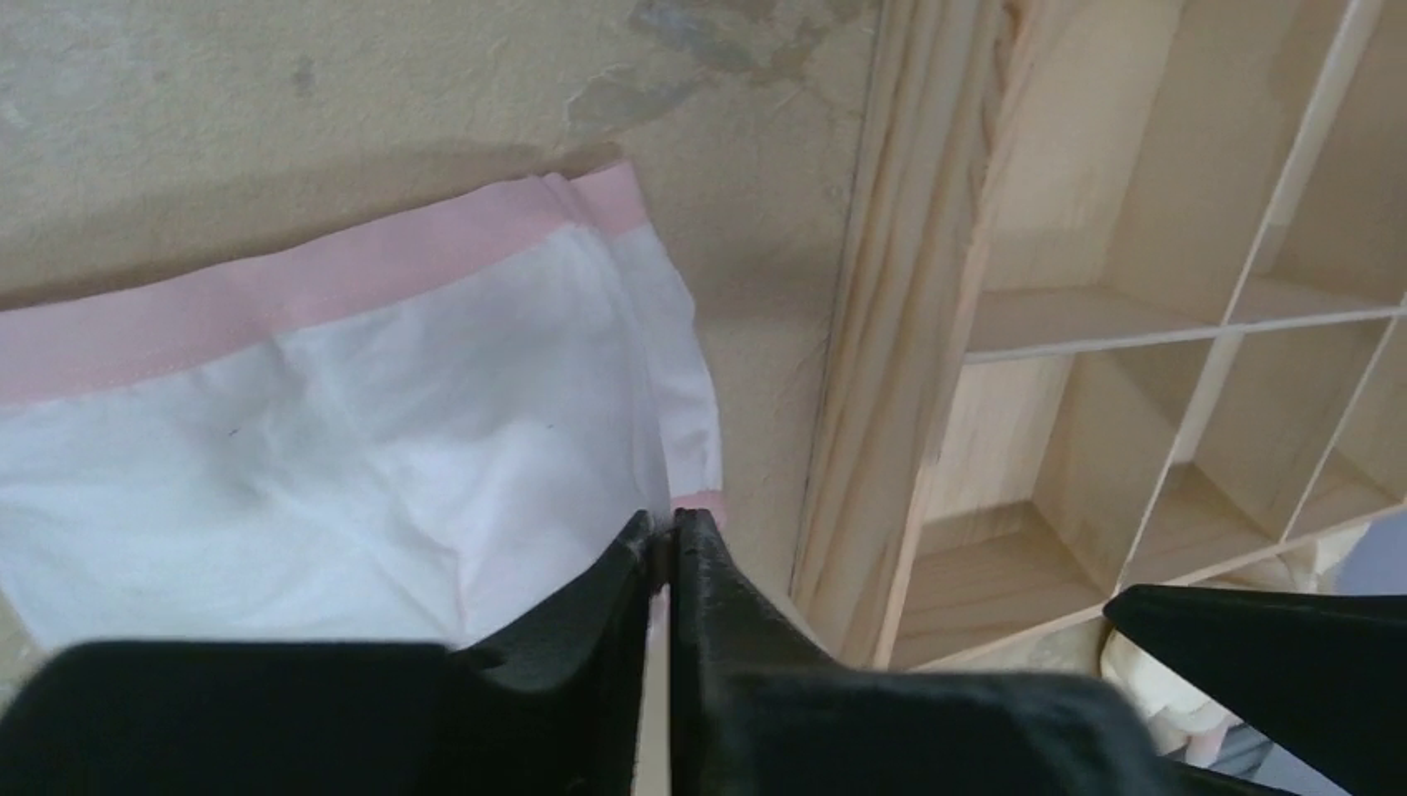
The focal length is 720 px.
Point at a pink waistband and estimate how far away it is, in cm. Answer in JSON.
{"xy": [105, 340], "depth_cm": 14.1}
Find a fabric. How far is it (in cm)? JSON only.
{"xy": [344, 431], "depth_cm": 16.6}
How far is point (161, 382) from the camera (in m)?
0.146
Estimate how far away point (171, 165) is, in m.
0.136
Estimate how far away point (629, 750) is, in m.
0.111
